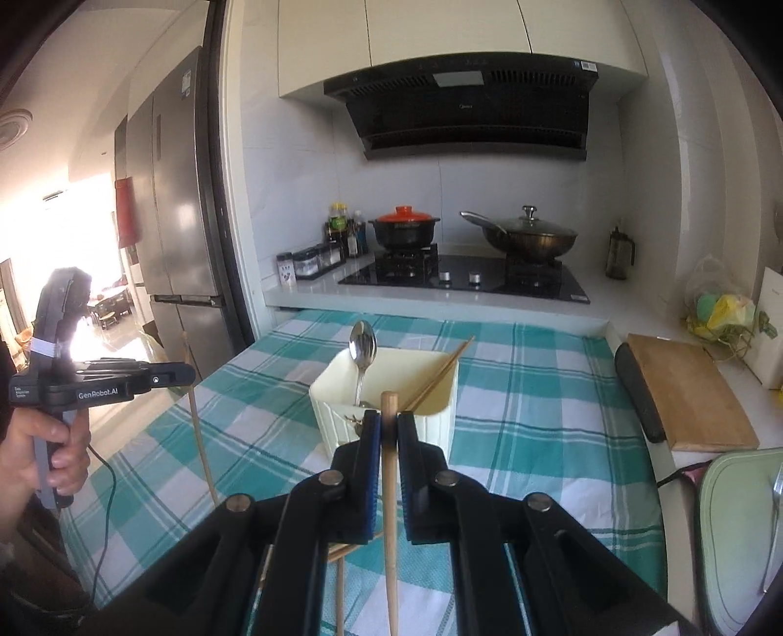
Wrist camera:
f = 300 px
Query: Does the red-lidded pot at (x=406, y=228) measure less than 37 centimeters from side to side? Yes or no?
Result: Yes.
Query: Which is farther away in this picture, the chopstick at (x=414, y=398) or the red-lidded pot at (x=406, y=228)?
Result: red-lidded pot
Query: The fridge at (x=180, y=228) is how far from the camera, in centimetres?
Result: 92.3
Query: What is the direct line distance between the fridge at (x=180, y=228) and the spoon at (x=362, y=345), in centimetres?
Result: 103.5
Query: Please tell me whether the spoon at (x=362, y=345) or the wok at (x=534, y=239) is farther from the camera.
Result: wok
